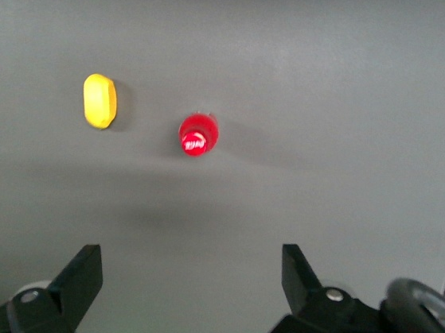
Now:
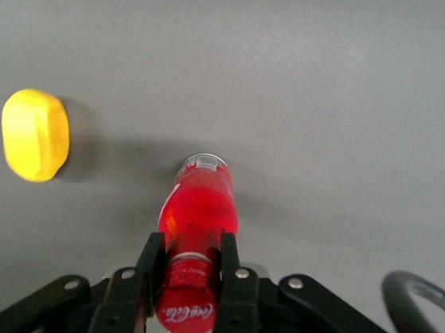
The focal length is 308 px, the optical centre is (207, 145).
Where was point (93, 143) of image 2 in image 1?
[131, 107]
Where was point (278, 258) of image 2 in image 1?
[243, 177]
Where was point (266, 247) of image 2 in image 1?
[236, 170]
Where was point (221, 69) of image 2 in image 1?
[206, 61]
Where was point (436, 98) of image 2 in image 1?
[333, 76]
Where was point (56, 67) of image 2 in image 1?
[109, 62]
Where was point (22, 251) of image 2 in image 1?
[86, 176]
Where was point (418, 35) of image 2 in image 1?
[319, 40]
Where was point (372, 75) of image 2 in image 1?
[295, 64]
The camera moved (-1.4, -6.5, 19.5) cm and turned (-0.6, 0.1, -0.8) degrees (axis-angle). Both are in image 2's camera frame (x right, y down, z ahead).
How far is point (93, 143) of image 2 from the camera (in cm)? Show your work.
Same point in image 1: (131, 107)
Lens distortion: small
With the camera's turn undone = (131, 107) rotated by (0.6, -0.1, 0.8) degrees = (131, 103)
Parallax in y = 103 - 143 = -40 px
Pixels from centre = 103 - 145 = -42 px
Depth = (focal length * move down - pixels from centre * move ahead) / parallax = (308 * (-6.5) - (-42) * 19.5) / (-40) = (-2002 - (-819)) / (-40) = -1183 / (-40) = 29.6 cm
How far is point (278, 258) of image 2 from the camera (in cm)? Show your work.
Same point in image 1: (243, 177)
Lens distortion: small
With the camera's turn undone = (243, 177) rotated by (0.6, -0.1, 0.8) degrees = (242, 174)
Parallax in y = 174 - 258 = -84 px
Pixels from centre = 174 - 145 = 29 px
Depth = (focal length * move down - pixels from centre * move ahead) / parallax = (308 * (-6.5) - 29 * 19.5) / (-84) = (-2002 - 565.5) / (-84) = -2567.5 / (-84) = 30.6 cm
